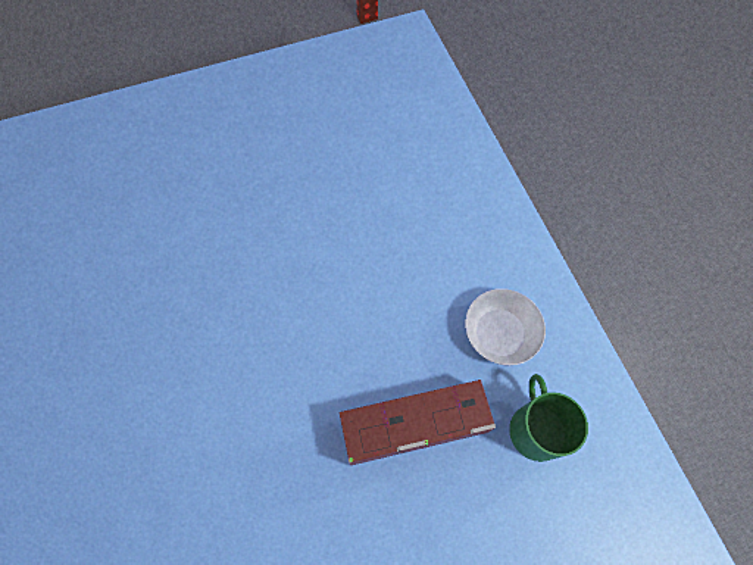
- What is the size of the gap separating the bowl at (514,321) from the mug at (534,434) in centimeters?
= 2.6
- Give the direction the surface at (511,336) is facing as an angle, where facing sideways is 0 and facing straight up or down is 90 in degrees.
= 90
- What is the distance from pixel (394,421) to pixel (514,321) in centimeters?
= 28.2
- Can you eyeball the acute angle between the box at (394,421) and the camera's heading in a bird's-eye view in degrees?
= 75
